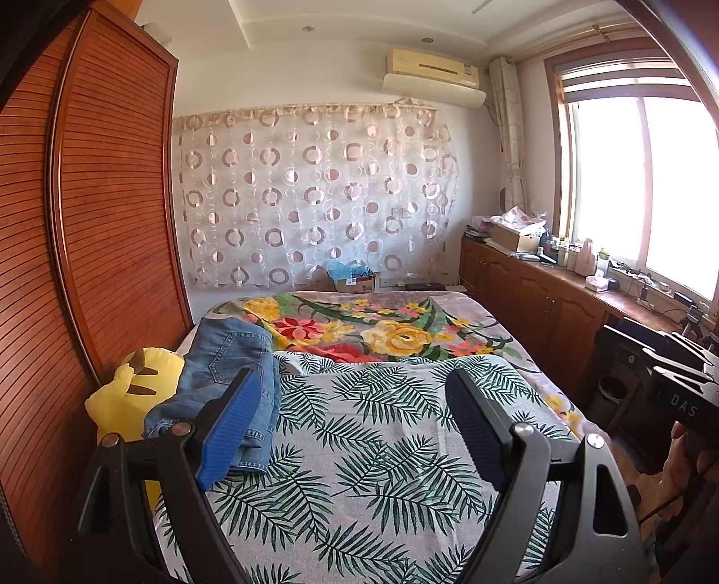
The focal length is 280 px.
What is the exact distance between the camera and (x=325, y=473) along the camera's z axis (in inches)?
12.72

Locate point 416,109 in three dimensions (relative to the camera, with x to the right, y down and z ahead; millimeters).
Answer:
(502, -1514, 1759)

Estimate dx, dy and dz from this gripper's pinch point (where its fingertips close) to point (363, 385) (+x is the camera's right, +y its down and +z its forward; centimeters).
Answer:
(2.0, 12.2, 38.0)

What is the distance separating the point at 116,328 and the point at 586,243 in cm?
223.9

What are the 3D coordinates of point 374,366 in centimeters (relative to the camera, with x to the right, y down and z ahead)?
(4.5, 13.5, 56.9)

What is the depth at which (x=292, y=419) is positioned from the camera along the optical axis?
1.379 feet

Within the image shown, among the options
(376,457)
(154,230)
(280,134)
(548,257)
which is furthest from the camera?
(280,134)

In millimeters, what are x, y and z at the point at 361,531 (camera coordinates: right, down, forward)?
(11, 265, 240)

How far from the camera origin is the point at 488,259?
74.15 inches

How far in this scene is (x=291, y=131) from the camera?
173.0 centimetres

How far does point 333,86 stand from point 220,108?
2.869ft

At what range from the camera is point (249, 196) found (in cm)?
186.0

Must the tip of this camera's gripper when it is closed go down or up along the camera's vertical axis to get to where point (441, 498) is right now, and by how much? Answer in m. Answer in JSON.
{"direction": "down", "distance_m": 0.216}

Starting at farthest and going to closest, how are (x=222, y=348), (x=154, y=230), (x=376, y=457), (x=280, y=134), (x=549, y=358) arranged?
(x=280, y=134), (x=549, y=358), (x=154, y=230), (x=222, y=348), (x=376, y=457)

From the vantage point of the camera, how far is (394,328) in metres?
1.247

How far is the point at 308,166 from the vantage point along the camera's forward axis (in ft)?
6.091

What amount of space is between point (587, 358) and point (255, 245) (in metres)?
2.291

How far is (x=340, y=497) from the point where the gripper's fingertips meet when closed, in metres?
0.262

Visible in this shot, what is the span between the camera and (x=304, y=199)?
1941mm

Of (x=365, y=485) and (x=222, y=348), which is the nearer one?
(x=365, y=485)

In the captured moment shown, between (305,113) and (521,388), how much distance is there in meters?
2.108

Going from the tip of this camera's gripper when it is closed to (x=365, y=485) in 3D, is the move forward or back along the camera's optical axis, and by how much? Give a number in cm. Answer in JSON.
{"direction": "forward", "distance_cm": 17.4}

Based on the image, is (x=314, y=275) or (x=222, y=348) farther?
(x=314, y=275)

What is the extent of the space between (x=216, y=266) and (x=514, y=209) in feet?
7.726

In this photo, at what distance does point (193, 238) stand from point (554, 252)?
8.686 feet

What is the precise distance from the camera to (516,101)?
57.60 inches

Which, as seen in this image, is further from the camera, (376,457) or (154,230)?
(154,230)
